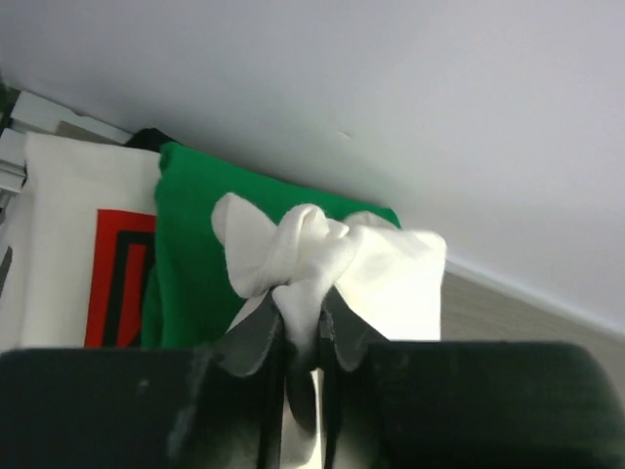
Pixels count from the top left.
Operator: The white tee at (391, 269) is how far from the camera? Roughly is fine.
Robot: It's 23 cm away.
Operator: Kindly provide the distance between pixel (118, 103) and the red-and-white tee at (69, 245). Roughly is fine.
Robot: It comes to 10 cm.
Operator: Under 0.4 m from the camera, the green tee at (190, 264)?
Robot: yes
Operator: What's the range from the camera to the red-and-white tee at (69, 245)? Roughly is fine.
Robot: Looks like 20 cm.
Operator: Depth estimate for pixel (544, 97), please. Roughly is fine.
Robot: The depth is 19 cm.
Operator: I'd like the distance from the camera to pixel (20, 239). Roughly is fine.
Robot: 20 cm from the camera.
